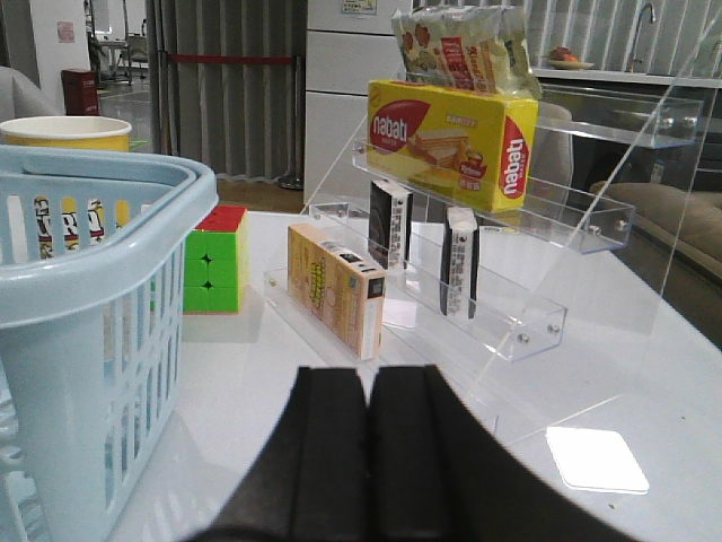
- I'd like the distance from the camera to the yellow nabati box seen at (450, 141).
- About 489mm
- I'd like the distance from the camera to the cream carton seen at (335, 289).
- About 515mm
- I'd like the distance from the camera to the spot at (148, 227).
- About 261mm
- I'd like the distance from the camera to the spot at (157, 258).
- About 262mm
